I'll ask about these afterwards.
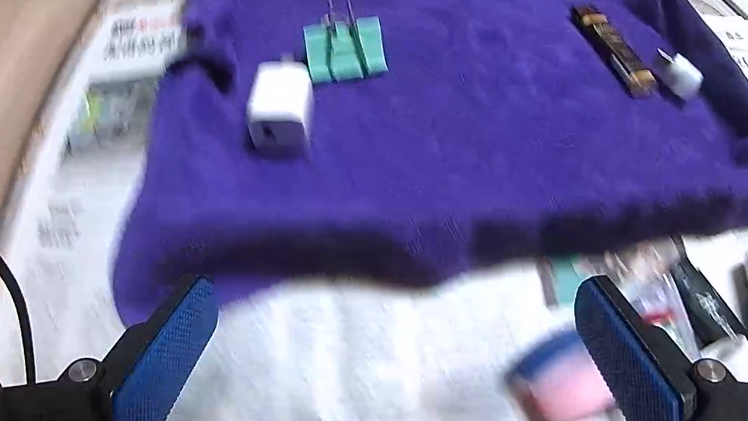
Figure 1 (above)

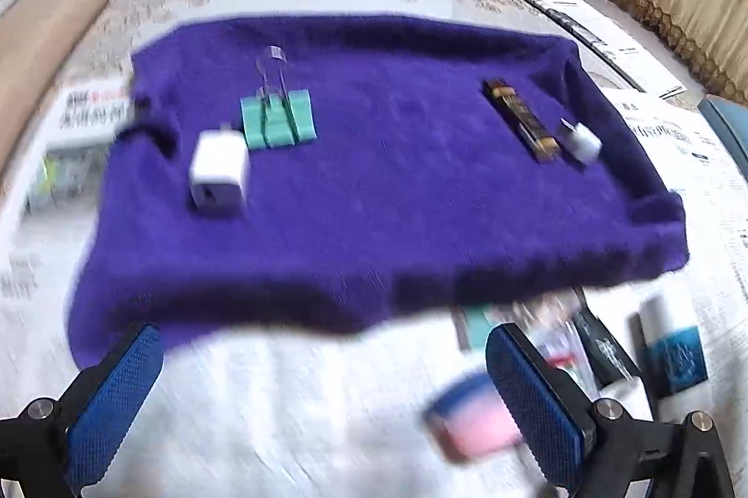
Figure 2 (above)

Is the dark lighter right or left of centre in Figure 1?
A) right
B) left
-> A) right
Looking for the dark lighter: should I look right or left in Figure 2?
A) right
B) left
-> A) right
